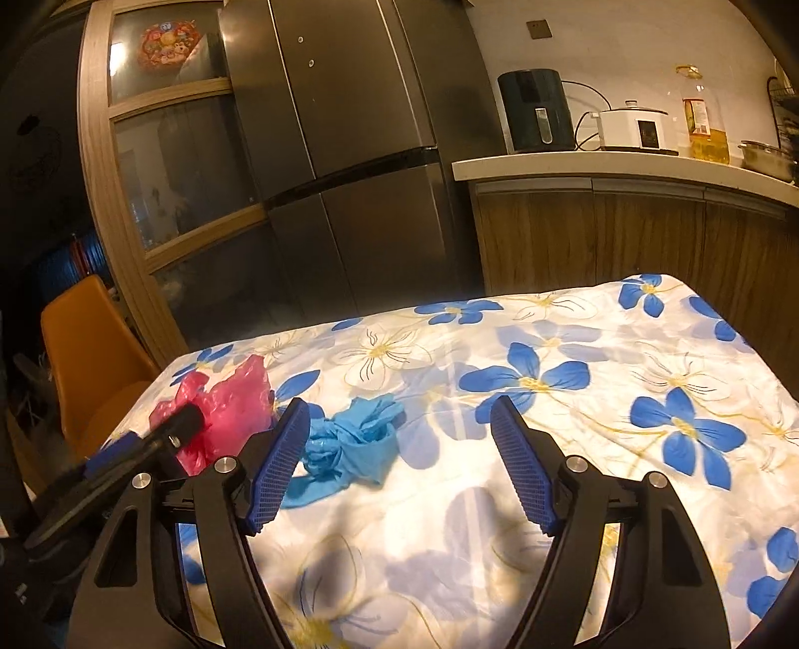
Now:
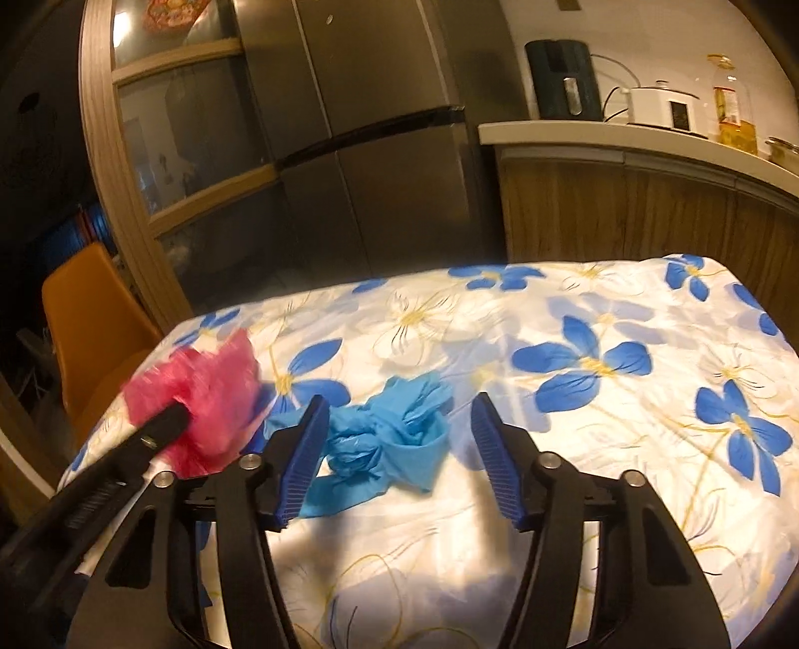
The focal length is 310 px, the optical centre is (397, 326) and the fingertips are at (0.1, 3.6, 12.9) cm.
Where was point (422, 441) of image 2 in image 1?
[374, 445]
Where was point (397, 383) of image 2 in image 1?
[358, 401]
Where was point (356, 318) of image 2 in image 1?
[333, 352]
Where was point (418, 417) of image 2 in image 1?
[371, 426]
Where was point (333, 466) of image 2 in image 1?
[307, 467]
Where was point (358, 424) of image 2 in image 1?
[324, 430]
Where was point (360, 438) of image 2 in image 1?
[325, 441]
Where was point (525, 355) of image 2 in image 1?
[471, 378]
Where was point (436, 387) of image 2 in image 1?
[389, 405]
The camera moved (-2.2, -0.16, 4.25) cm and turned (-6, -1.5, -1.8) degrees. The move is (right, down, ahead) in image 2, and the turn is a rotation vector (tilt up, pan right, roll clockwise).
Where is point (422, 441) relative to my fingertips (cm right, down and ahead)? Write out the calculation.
Match in image 1: (374, 445)
Lens distortion: too large to triangulate
Depth by eye ≈ 13.4 cm
Right of the camera ≈ 1.1 cm
Down from the camera ≈ 5.2 cm
Offset = (right, down, depth) - fingertips = (1.1, 5.2, 13.4) - (0.1, 3.6, 12.9) = (1.0, 1.6, 0.5) cm
Between the fingers? maybe
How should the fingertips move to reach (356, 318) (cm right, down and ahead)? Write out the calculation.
Match in image 1: (333, 352)
Lens distortion: too large to triangulate
Depth by eye ≈ 27.2 cm
Right of the camera = (x - centre x) × depth / focal length = (356 - 397) × 27.2 / 310 = -3.6 cm
Down from the camera = (y - centre y) × depth / focal length = (318 - 326) × 27.2 / 310 = -0.7 cm
Offset = (right, down, depth) - fingertips = (-3.6, -0.7, 27.2) - (0.1, 3.6, 12.9) = (-3.7, -4.3, 14.3) cm
Between the fingers? no
